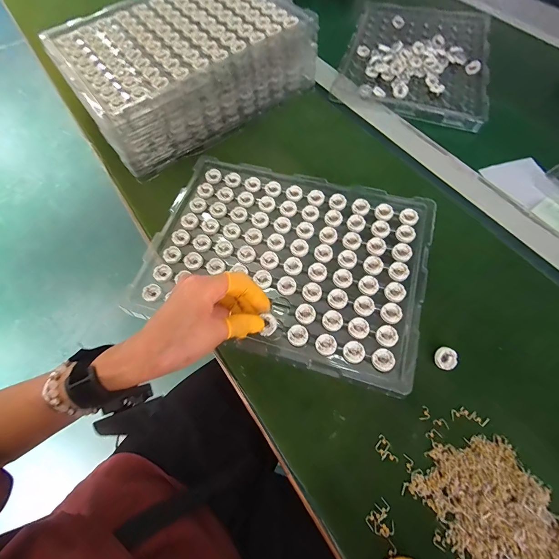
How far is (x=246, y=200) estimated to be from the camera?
437 mm

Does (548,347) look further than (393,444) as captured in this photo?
Yes

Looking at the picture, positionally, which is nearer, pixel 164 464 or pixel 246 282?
pixel 246 282

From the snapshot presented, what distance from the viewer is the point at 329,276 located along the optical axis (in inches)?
15.06

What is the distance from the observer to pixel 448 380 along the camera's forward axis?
0.329 meters

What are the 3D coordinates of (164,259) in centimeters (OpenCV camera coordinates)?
(-15.0, -2.6, 40.1)

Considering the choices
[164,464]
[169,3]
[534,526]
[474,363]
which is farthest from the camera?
[169,3]

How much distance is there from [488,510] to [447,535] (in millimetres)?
42

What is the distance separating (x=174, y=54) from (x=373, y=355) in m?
0.487

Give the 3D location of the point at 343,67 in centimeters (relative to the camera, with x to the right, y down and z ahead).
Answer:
(11.6, -38.7, 56.0)

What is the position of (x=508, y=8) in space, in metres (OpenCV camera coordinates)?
(0.501, -0.593, 0.672)

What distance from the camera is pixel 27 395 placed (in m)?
0.291

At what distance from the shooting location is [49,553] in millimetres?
245

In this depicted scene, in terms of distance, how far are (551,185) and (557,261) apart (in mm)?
135

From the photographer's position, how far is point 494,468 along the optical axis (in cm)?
28.3

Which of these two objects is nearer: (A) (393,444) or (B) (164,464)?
(A) (393,444)

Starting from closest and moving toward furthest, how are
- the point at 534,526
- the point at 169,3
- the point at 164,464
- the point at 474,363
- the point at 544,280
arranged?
the point at 534,526 → the point at 474,363 → the point at 544,280 → the point at 164,464 → the point at 169,3

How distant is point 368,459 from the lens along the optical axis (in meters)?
0.303

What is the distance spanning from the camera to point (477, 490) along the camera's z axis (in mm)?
274

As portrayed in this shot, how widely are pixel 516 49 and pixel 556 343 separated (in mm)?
935

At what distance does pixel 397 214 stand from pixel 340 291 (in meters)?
0.141

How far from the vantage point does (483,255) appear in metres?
0.395

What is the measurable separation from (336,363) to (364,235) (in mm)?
173
